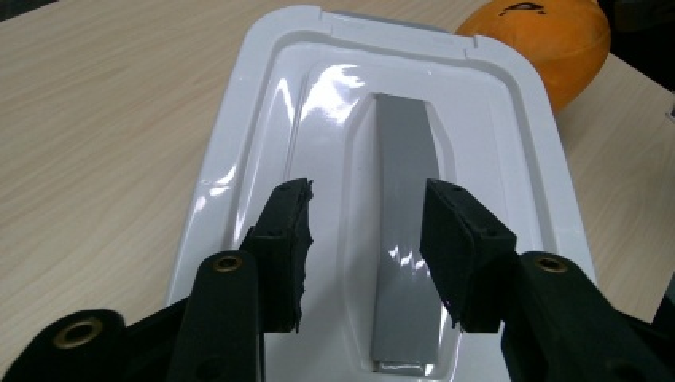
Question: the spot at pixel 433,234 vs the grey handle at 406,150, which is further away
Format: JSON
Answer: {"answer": "grey handle at 406,150"}

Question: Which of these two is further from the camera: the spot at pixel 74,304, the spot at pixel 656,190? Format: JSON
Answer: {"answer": "spot at pixel 656,190"}

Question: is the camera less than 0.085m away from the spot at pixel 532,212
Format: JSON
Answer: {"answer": false}

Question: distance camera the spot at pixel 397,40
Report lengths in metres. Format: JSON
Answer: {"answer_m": 0.197}

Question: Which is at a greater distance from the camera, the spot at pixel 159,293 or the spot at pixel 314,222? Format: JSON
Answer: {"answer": "spot at pixel 159,293"}

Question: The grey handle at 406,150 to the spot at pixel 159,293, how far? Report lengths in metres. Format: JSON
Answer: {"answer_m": 0.202}

